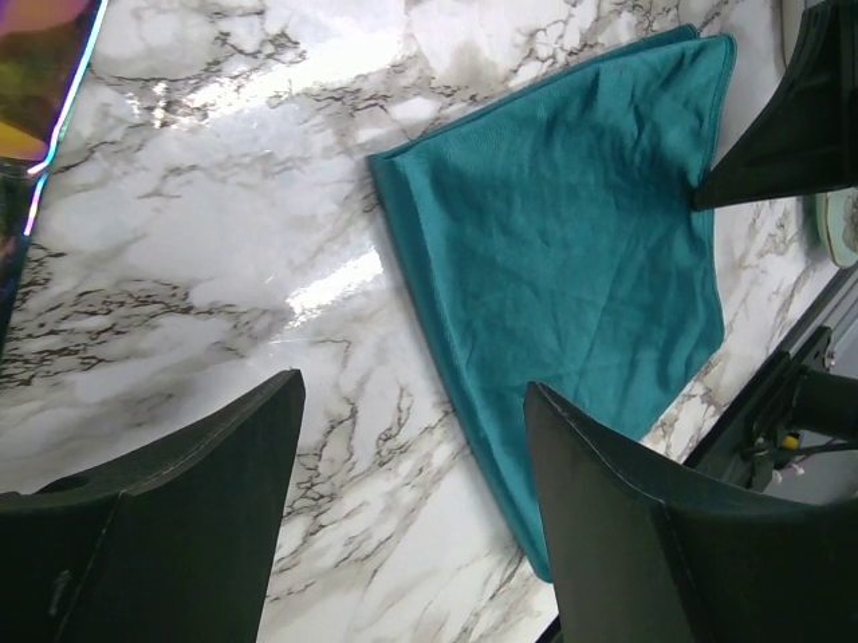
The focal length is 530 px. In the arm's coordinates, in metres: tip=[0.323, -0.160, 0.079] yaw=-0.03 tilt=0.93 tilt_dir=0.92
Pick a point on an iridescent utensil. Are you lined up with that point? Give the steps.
Iridescent utensil: pixel (46, 34)
Spot straight below the gripper: (312, 355)
Error right in the picture ≈ -0.073 m
Error up in the picture ≈ 0.096 m
Picture right, in the arm's axes = (cos(yaw), sin(yaw)) = (cos(-0.03), sin(-0.03)) = (1.000, -0.030)
Picture up, in the arm's axes = (-sin(yaw), cos(yaw)) = (0.030, 1.000)
Move = error right × picture right + error up × picture up = -0.073 × (1.000, -0.030) + 0.096 × (0.030, 1.000) = (-0.070, 0.098) m
Target = tip + move = (0.323, -0.160) + (-0.070, 0.098) = (0.253, -0.062) m
Distance to move = √((-0.070)² + 0.098²) = 0.120 m
Lined up (within 0.02 m)? 0.120 ≥ 0.02, so no
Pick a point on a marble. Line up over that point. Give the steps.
Marble: pixel (212, 255)
Spot straight below the gripper: (312, 355)
Error right in the picture ≈ -0.034 m
Error up in the picture ≈ 0.039 m
Picture right, in the arm's axes = (cos(yaw), sin(yaw)) = (cos(-0.03), sin(-0.03)) = (1.000, -0.030)
Picture up, in the arm's axes = (-sin(yaw), cos(yaw)) = (0.030, 1.000)
Move = error right × picture right + error up × picture up = -0.034 × (1.000, -0.030) + 0.039 × (0.030, 1.000) = (-0.033, 0.040) m
Target = tip + move = (0.323, -0.160) + (-0.033, 0.040) = (0.290, -0.120) m
Distance to move = √((-0.033)² + 0.040²) = 0.052 m
Already lined up (within 0.02 m)? 0.052 ≥ 0.02, so no
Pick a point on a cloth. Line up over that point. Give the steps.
Cloth: pixel (553, 244)
Spot straight below the gripper: (312, 355)
Error right in the picture ≈ 0.131 m
Error up in the picture ≈ 0.041 m
Picture right, in the arm's axes = (cos(yaw), sin(yaw)) = (cos(-0.03), sin(-0.03)) = (1.000, -0.030)
Picture up, in the arm's axes = (-sin(yaw), cos(yaw)) = (0.030, 1.000)
Move = error right × picture right + error up × picture up = 0.131 × (1.000, -0.030) + 0.041 × (0.030, 1.000) = (0.132, 0.037) m
Target = tip + move = (0.323, -0.160) + (0.132, 0.037) = (0.455, -0.123) m
Distance to move = √(0.132² + 0.037²) = 0.137 m
Already lined up (within 0.02 m)? 0.137 ≥ 0.02, so no
